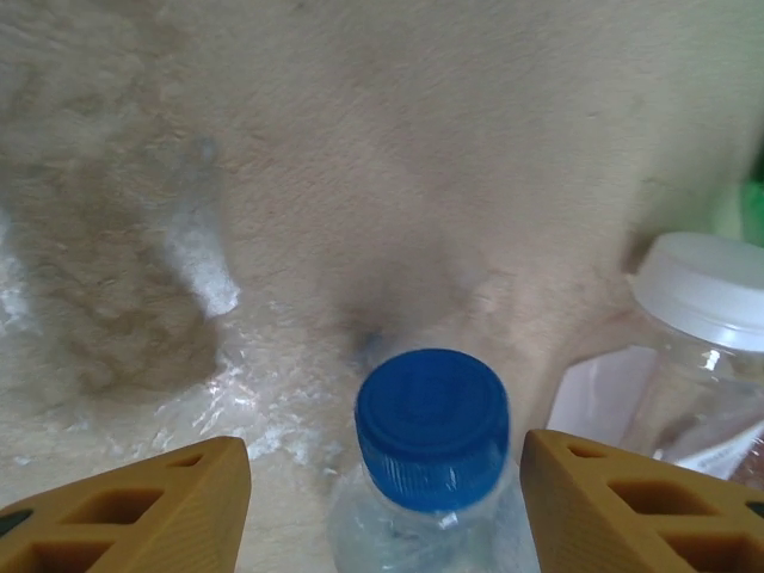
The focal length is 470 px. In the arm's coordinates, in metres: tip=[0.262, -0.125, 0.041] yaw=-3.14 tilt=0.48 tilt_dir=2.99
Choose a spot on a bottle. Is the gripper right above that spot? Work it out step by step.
Bottle: pixel (431, 504)
Spot straight below the gripper: (381, 453)
Error right in the image ≈ 0.005 m
Error up in the image ≈ -0.005 m
Image right, in the arm's axes = (cos(yaw), sin(yaw)) = (cos(-3.14), sin(-3.14)) = (-1.000, -0.002)
Image up, in the arm's axes = (-sin(yaw), cos(yaw)) = (0.002, -1.000)
Move = error right * image right + error up * image up = 0.005 * (-1.000, -0.002) + (-0.005) * (0.002, -1.000) = (-0.005, 0.005) m
Goal = tip + move = (0.262, -0.125) + (-0.005, 0.005) = (0.257, -0.120) m
Length of the move = sqrt((-0.005)^2 + 0.005^2) = 0.007 m
Lined up (within 0.02 m)? 0.007 < 0.02, so yes
